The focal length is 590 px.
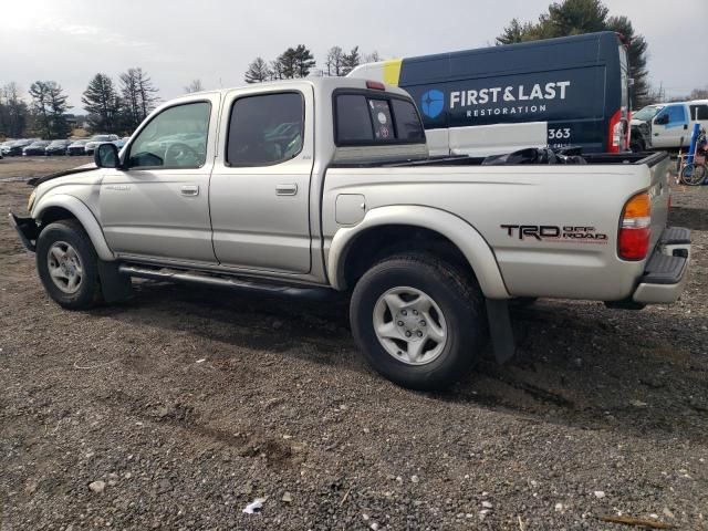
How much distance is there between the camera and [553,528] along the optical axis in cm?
241

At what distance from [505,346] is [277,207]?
68.8 inches

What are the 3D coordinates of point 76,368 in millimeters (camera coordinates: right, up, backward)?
(-1963, -733, -4156)

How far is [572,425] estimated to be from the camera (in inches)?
127

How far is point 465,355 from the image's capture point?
11.2ft

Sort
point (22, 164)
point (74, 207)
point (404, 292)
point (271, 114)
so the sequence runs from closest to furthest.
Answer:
point (404, 292) → point (271, 114) → point (74, 207) → point (22, 164)

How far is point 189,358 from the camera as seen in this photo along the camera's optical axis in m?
4.27

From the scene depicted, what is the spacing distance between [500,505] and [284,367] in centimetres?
190

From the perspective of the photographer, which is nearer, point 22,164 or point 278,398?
point 278,398

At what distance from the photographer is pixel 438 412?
3396mm

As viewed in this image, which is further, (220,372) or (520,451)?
(220,372)

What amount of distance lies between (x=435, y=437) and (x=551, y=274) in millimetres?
1068

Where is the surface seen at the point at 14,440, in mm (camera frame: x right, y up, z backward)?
(-1858, -961, -3215)

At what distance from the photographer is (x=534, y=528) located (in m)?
2.41

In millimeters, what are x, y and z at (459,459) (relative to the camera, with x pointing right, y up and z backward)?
(525, -964, -2914)

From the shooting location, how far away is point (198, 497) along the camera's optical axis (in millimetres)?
2674

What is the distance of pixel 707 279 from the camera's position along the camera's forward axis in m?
5.95

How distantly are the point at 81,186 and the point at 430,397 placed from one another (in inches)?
144

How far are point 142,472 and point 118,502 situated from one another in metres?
0.23

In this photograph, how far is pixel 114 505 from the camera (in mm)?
2633

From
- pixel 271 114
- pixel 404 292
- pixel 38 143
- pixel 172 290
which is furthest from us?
pixel 38 143

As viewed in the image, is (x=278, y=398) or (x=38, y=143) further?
(x=38, y=143)

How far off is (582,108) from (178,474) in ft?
25.9
